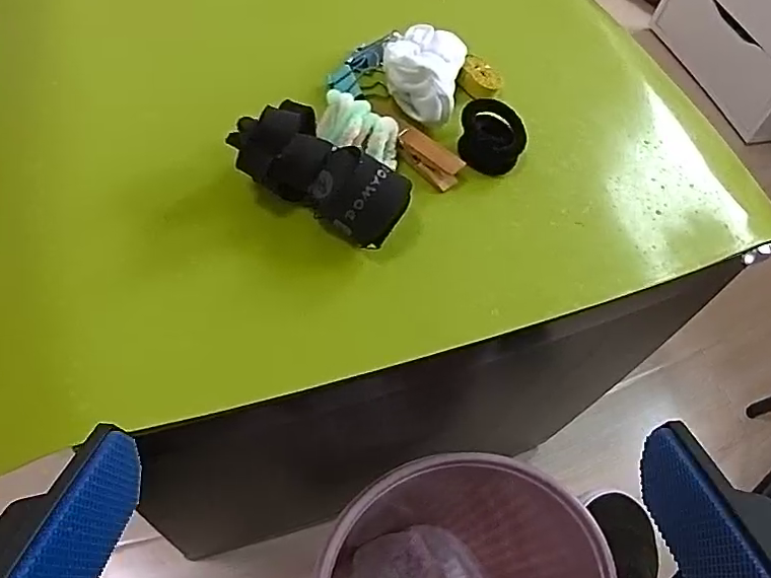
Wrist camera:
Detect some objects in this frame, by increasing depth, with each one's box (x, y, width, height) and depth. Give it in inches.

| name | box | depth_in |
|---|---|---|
| white cloth | [382, 24, 86, 103] | 11.5 |
| wooden clothespin | [397, 128, 69, 65] | 11.8 |
| black tape roll | [457, 98, 71, 78] | 12.3 |

